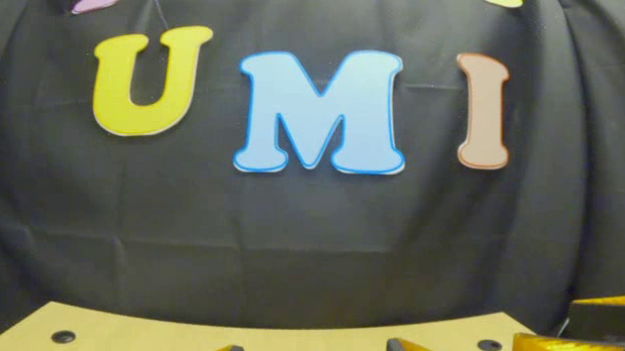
At what distance from the camera does pixel [61, 276] appear?
[A] 159.9 cm
[B] 97.0 cm
[C] 263.4 cm
[D] 58.9 cm
Answer:
D
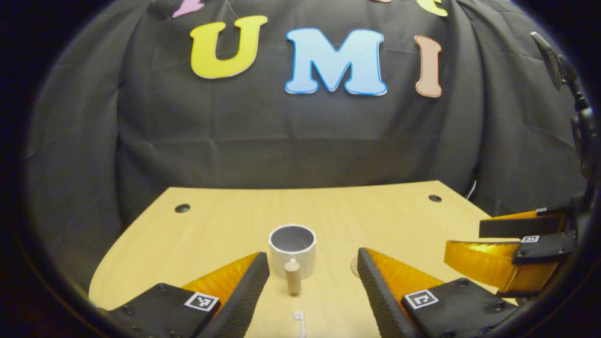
At what distance from the camera does the wooden desk at [222, 227] appear?
[A] 47.6 cm
[B] 10.0 cm
[C] 104.0 cm
[D] 21.8 cm
Answer:
A
